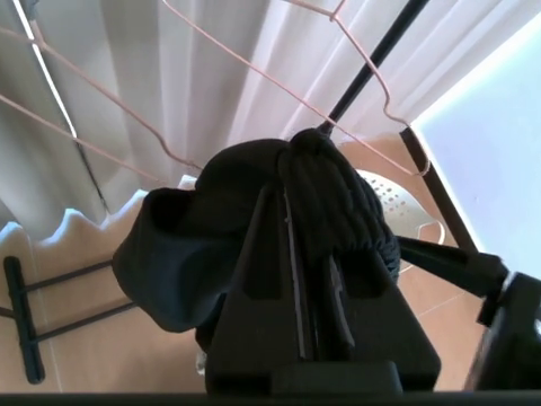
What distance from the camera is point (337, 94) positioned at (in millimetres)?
1223

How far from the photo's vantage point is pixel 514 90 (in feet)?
4.355

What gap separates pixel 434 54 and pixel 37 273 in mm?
1531

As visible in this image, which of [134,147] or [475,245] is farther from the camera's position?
[475,245]

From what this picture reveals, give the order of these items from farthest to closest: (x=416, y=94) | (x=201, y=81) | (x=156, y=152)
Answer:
(x=416, y=94) > (x=156, y=152) > (x=201, y=81)

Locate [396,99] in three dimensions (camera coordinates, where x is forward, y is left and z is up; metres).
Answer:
(1.475, -0.505, 0.414)

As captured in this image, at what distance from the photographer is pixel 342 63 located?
108.7cm

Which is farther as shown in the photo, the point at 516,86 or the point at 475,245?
the point at 475,245

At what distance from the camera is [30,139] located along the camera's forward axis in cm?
89.6

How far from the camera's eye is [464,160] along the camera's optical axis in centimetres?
159.6

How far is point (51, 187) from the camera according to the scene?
113.0 cm

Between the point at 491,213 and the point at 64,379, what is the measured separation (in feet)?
5.599

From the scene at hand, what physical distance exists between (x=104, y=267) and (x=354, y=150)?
121.0cm

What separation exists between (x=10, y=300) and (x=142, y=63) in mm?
937

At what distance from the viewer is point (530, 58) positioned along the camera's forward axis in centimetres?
125.3

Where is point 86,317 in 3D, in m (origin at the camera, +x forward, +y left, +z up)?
(1.232, 0.618, -0.384)

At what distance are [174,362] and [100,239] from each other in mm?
511

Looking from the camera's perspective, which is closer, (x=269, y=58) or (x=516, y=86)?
(x=269, y=58)

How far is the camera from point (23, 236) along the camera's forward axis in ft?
4.196

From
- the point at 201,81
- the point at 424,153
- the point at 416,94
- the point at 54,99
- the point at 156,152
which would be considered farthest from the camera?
the point at 424,153

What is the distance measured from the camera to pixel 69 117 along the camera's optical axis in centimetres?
78.0

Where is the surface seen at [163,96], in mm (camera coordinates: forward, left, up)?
(879, 253, 254)

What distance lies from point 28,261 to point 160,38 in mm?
970
